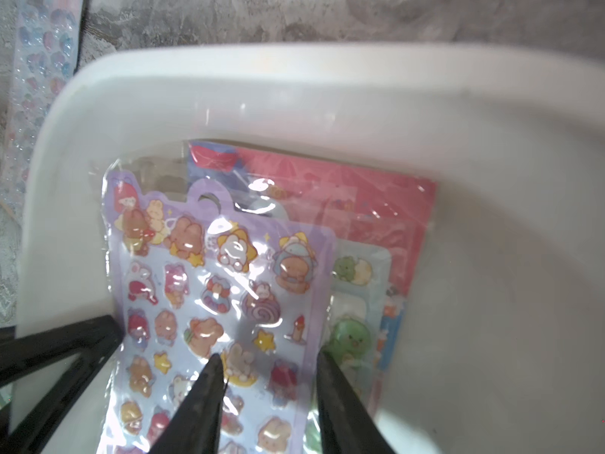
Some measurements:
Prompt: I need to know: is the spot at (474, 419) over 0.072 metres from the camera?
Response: Yes.

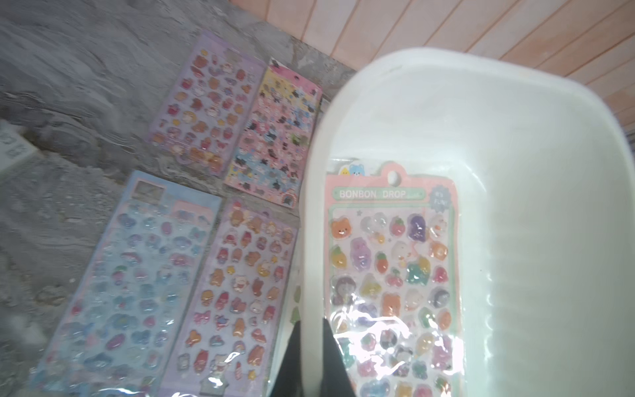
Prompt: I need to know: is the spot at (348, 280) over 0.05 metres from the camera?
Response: Yes.

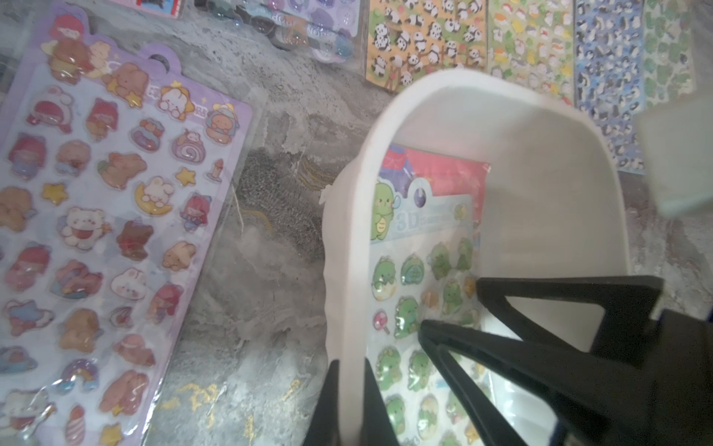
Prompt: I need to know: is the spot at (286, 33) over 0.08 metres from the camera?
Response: Yes.

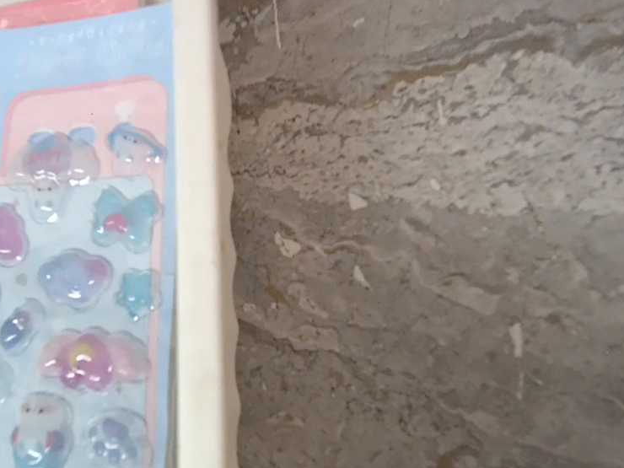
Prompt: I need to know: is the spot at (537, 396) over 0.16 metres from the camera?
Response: No.

